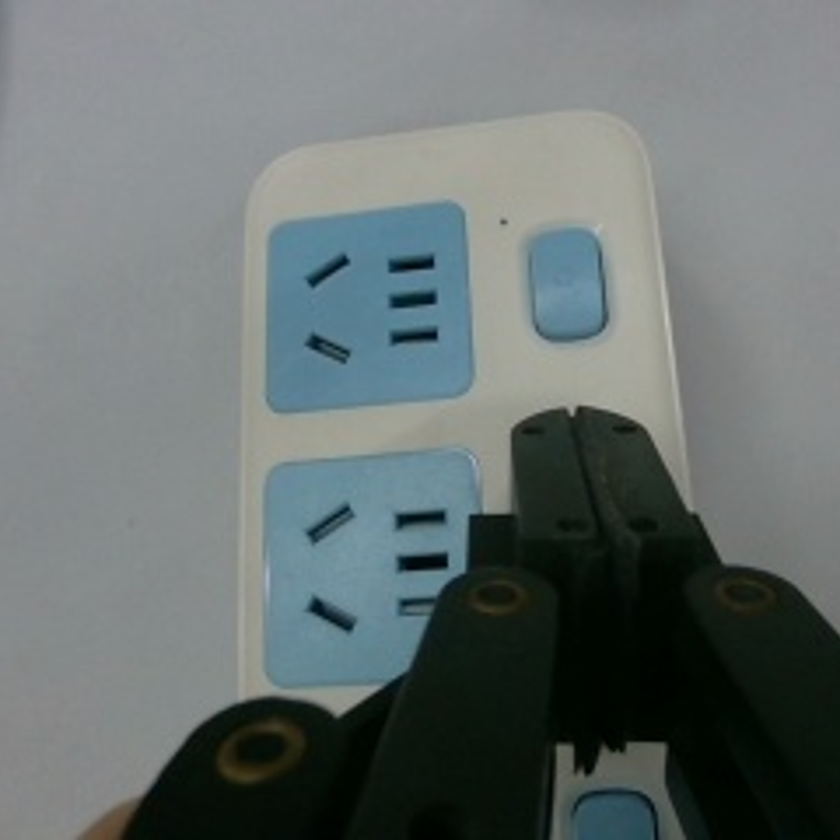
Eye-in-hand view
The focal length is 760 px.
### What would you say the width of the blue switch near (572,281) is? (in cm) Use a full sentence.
The estimated width of the blue switch near (572,281) is 1.2 cm.

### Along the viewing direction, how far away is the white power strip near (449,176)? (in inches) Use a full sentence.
The distance from the camera to the white power strip near (449,176) is 5.0 in.

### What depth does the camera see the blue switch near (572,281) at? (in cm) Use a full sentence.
The distance between the lens and the blue switch near (572,281) is 12.0 cm.

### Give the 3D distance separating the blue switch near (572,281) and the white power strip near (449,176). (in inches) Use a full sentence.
The real-world distance between the blue switch near (572,281) and the white power strip near (449,176) is approximately 1.1 in.

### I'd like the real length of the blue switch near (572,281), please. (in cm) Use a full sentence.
Measured along its longest side, the blue switch near (572,281) is about 1.9 cm.

